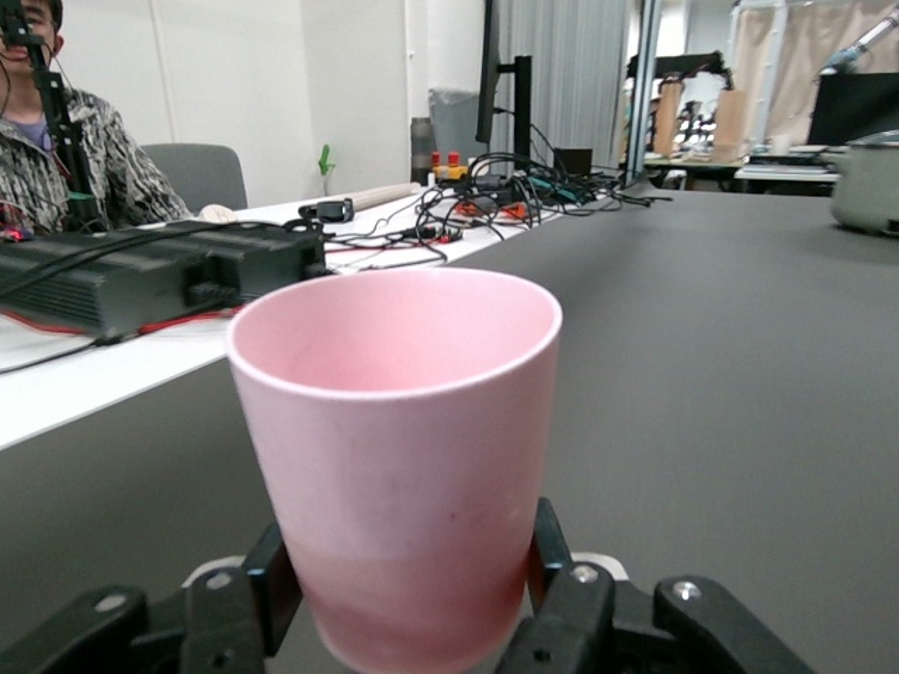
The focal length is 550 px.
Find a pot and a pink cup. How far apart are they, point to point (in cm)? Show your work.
Pot: pixel (865, 193), depth: about 87.4 cm
Pink cup: pixel (416, 511), depth: about 9.7 cm
Difference in the image plane: about 72.8 cm
Depth difference = 87.4 - 9.7 = 77.7 cm
Total distance = sqrt(difference in the image plane^2 + depth difference^2) = sqrt(72.8^2 + 77.7^2) = 106.5 cm
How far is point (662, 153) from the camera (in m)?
2.936
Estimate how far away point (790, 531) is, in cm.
23.5
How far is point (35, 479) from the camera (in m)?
0.274
